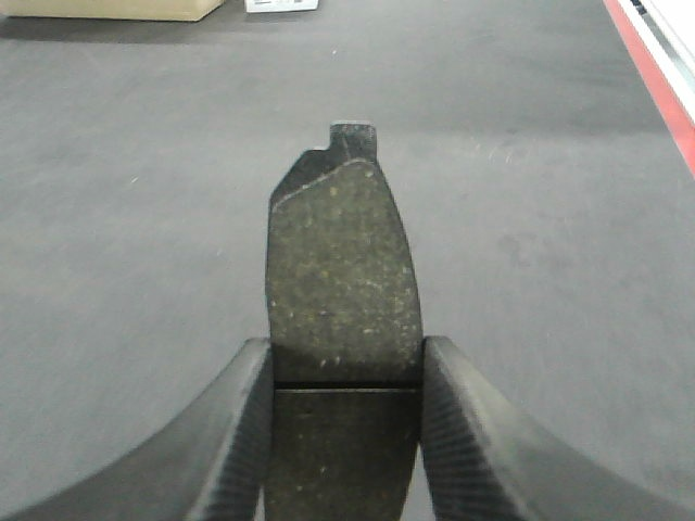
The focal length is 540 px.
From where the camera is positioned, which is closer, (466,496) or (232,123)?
(466,496)

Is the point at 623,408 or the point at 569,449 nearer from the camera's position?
the point at 569,449

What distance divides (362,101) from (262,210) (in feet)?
0.88

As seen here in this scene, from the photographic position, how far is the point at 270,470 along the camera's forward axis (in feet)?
0.39

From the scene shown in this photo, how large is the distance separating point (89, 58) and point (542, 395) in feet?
2.95

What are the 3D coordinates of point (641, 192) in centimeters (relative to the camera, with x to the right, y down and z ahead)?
(29.3, -5.1, 53.7)

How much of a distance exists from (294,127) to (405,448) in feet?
2.00

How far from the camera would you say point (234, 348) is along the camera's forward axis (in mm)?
419

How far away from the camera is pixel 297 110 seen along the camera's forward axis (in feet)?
2.39

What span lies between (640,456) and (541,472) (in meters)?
0.32

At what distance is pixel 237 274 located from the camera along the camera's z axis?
1.587 feet

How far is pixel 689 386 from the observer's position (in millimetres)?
368

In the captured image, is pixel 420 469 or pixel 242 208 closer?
pixel 420 469

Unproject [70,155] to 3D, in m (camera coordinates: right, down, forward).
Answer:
(-0.342, -0.109, 0.666)

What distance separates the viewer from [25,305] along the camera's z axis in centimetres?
47.1

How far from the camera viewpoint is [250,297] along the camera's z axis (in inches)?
18.08

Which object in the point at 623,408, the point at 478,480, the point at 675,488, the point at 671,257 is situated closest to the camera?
the point at 478,480

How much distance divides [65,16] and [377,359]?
1229 mm

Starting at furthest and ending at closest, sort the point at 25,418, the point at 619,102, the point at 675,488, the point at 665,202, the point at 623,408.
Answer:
the point at 619,102 > the point at 665,202 > the point at 25,418 > the point at 623,408 > the point at 675,488

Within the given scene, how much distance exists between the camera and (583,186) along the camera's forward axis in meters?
0.55

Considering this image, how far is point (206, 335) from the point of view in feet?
1.41

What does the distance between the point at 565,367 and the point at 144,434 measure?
0.975 ft

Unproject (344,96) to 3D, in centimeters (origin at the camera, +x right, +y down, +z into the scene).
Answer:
(-0.4, -20.8, 75.3)
